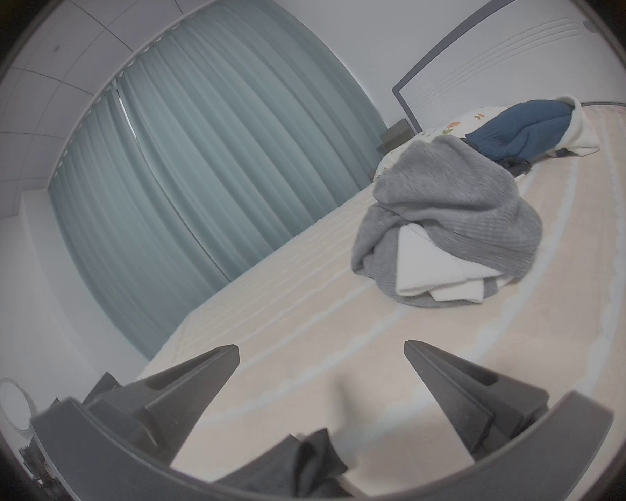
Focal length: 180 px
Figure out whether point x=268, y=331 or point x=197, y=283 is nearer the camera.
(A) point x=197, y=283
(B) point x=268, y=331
(B)
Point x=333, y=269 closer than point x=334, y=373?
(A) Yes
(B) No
(B)
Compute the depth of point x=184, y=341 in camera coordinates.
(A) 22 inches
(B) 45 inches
(A)
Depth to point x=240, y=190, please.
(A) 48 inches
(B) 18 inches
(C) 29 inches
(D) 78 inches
(A)
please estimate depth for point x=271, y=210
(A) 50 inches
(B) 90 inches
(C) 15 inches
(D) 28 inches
(A)
